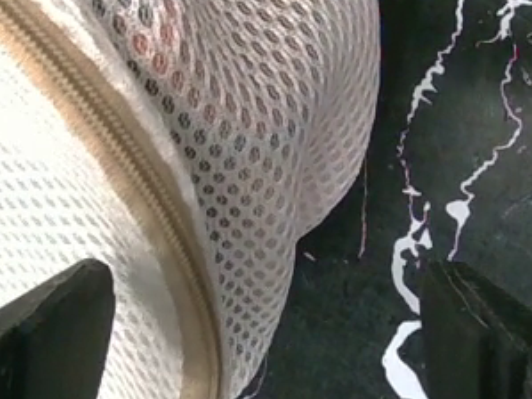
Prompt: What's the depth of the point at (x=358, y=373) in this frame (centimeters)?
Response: about 27.1 cm

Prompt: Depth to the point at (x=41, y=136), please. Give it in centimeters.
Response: about 13.3 cm

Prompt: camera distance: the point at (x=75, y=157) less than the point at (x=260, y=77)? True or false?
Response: true

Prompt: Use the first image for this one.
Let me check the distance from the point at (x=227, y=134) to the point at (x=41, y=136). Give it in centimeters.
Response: about 3.3 cm

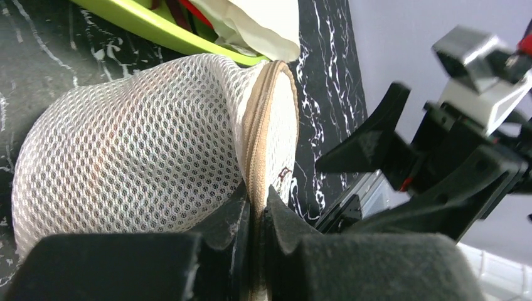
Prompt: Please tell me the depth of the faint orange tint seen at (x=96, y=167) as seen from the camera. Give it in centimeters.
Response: about 15.4 cm

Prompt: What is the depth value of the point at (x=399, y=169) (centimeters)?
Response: about 27.1 cm

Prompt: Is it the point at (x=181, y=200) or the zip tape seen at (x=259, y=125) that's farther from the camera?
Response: the point at (x=181, y=200)

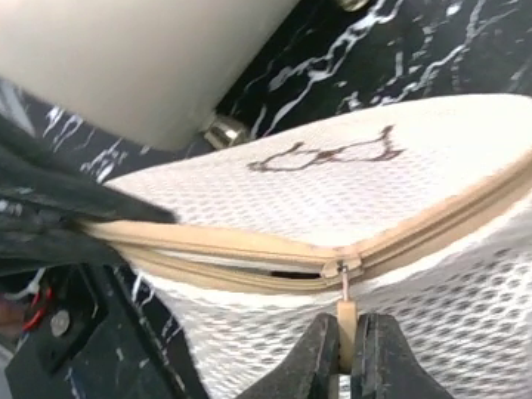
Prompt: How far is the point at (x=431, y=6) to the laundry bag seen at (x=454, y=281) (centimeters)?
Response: about 27.6 cm

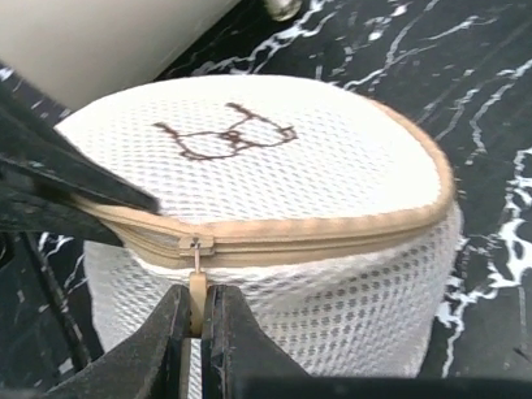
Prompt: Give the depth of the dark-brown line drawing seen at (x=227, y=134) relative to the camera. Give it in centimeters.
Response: about 18.7 cm

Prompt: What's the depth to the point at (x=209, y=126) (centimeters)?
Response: about 19.2 cm

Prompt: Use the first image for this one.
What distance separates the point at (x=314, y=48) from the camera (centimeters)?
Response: about 16.4 cm

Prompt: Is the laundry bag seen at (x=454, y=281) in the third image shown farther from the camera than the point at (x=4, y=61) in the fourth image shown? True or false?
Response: false

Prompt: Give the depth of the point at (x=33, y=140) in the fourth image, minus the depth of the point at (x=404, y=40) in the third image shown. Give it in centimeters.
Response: -25.1 cm

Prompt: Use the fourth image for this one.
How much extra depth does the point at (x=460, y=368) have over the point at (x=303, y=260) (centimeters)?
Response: about 13.1 cm

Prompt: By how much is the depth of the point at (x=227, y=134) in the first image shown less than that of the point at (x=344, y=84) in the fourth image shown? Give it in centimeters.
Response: 22.7 cm

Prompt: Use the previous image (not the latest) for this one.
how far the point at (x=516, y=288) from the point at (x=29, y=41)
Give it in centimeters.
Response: about 25.8 cm

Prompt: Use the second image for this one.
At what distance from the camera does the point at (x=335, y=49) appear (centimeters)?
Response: about 54.5 cm

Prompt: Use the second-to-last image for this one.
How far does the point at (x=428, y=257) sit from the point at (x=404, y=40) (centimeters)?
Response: about 27.3 cm

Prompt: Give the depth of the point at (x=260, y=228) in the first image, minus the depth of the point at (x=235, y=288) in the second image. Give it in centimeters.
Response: 9.0 cm

